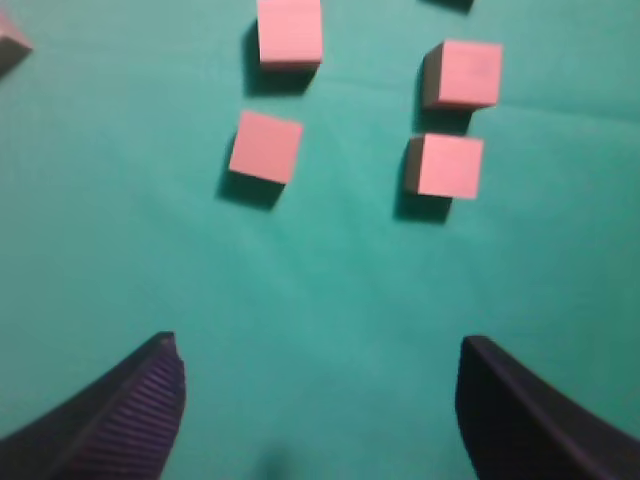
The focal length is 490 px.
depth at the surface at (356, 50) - 26 cm
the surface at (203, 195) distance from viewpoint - 26 cm
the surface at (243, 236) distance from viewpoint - 27 cm
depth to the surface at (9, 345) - 26 cm
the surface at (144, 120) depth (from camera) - 26 cm
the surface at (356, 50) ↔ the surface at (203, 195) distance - 11 cm
